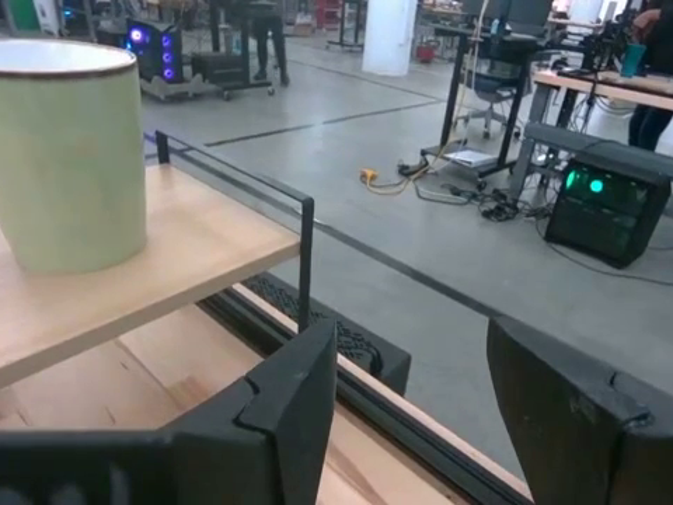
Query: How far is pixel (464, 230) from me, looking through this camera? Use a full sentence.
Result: The photo places pixel (464, 230) at a depth of 2.58 m.
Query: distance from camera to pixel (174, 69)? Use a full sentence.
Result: Measured from the camera, pixel (174, 69) is 4.30 m away.
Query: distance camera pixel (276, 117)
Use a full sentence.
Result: From the viewpoint of this photo, pixel (276, 117) is 4.26 m away.
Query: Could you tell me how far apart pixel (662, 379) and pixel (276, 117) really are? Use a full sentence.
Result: Pixel (662, 379) and pixel (276, 117) sit about 3.62 m from each other.
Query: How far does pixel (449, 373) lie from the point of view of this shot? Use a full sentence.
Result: Pixel (449, 373) appears at a camera distance of 1.61 m.
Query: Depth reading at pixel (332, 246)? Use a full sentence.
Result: From where the picture was taken, pixel (332, 246) is about 2.35 m away.
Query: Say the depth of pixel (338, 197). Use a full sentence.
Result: In camera coordinates, pixel (338, 197) has a depth of 2.87 m.
